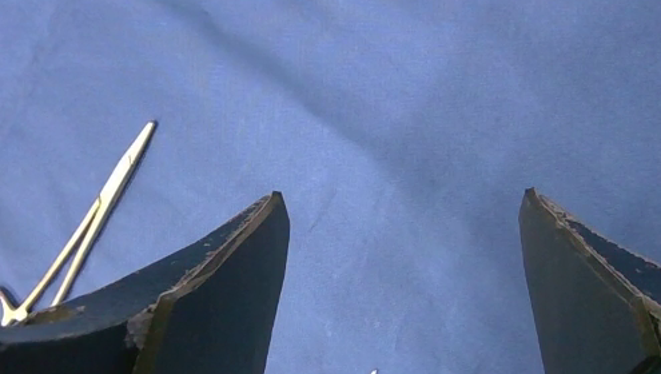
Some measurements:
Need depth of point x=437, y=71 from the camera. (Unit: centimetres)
About 21.5 cm
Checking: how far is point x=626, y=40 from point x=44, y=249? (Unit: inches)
About 10.6 in
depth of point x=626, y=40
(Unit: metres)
About 0.186 m
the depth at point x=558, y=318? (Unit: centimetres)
About 10.9 cm
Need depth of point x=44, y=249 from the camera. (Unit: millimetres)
About 293 mm
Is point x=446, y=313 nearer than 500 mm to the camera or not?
Yep
